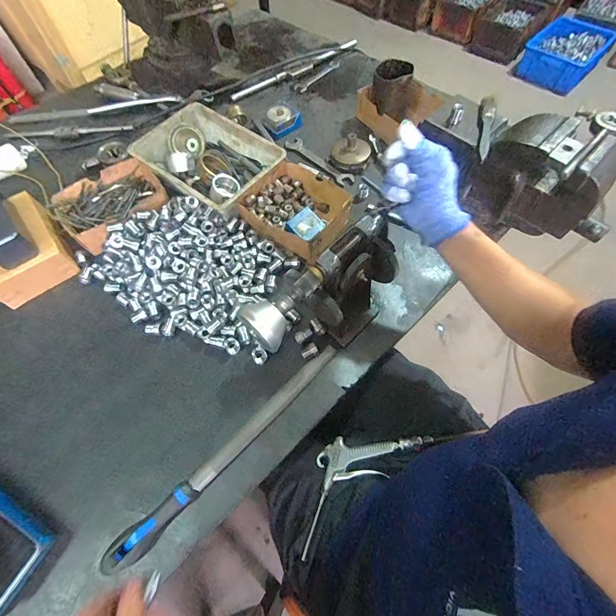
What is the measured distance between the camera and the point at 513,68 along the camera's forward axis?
191.9 cm

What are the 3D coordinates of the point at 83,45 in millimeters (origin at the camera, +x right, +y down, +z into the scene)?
(-1091, -1275, 1642)

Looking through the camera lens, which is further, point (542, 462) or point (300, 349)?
point (300, 349)

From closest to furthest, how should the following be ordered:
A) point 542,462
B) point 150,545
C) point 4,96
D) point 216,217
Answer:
point 542,462 < point 150,545 < point 216,217 < point 4,96

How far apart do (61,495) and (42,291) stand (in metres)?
0.323

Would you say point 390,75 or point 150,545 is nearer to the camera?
point 150,545

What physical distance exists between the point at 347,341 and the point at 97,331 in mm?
387

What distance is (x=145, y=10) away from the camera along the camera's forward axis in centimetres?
79.8

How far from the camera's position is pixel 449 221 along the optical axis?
0.387 meters

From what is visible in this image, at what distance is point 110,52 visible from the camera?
1.724 meters

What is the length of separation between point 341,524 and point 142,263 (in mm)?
497

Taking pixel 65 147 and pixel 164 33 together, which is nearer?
pixel 65 147

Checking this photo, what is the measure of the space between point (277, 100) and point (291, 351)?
601 millimetres

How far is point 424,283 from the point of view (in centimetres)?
54.8

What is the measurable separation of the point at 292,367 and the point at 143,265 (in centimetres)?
29.5

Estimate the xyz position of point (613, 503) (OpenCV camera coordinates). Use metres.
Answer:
(0.156, 0.100, 0.170)

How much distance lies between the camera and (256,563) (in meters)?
0.870

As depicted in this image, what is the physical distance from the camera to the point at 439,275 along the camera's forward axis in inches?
21.91

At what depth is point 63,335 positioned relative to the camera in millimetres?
528

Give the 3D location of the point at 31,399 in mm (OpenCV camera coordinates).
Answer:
(-392, 130, 478)

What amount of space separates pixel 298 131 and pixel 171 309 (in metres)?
0.468

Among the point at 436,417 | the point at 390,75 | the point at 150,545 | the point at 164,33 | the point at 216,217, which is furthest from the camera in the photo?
the point at 164,33

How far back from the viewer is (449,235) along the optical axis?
0.397 m
